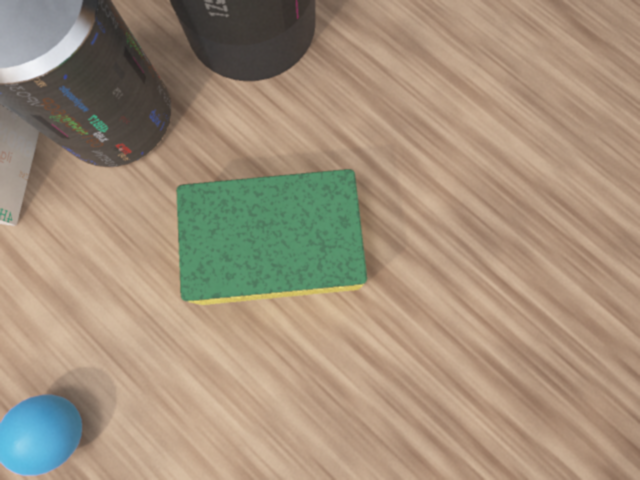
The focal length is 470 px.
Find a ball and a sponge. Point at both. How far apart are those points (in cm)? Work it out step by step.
Ball: pixel (39, 434), depth: about 23.3 cm
Sponge: pixel (270, 237), depth: about 25.1 cm
Difference in the image plane: about 14.9 cm
Depth difference = 25.1 - 23.3 = 1.8 cm
Total distance = sqrt(difference in the image plane^2 + depth difference^2) = sqrt(14.9^2 + 1.8^2) = 15.0 cm
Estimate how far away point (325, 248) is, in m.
0.250
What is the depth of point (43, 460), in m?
0.234
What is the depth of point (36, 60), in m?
0.192
